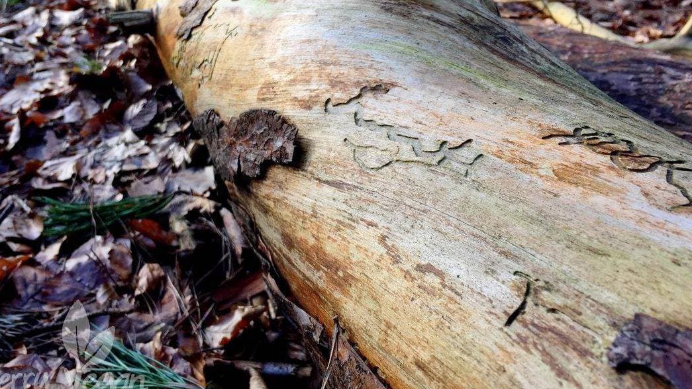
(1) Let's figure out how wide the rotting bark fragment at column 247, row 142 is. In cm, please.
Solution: 8.3 centimeters.
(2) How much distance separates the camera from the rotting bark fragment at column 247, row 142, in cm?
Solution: 55.2 centimeters.
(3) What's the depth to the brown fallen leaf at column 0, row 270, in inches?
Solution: 27.4 inches.
